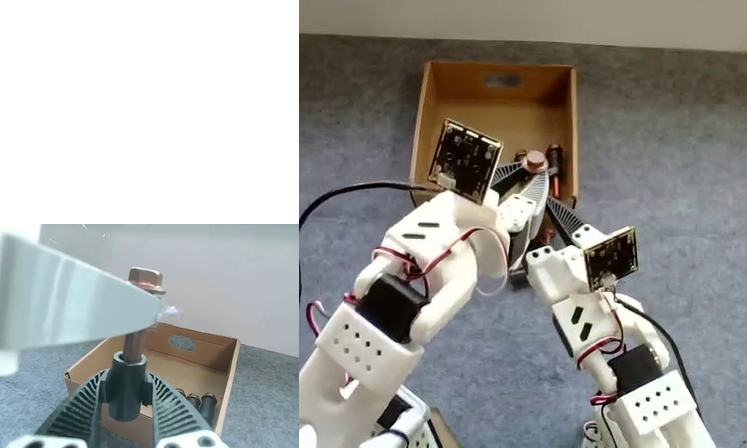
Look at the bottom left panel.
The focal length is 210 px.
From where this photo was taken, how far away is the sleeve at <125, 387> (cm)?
It's 10.9 cm away.

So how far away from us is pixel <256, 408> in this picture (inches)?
The depth is 11.4 in.

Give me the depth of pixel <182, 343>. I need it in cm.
Roughly 40.9 cm.

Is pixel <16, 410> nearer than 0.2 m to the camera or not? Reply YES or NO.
NO

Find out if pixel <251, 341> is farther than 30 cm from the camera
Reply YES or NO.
YES

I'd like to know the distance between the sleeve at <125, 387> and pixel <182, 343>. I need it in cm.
30.9 cm or so.

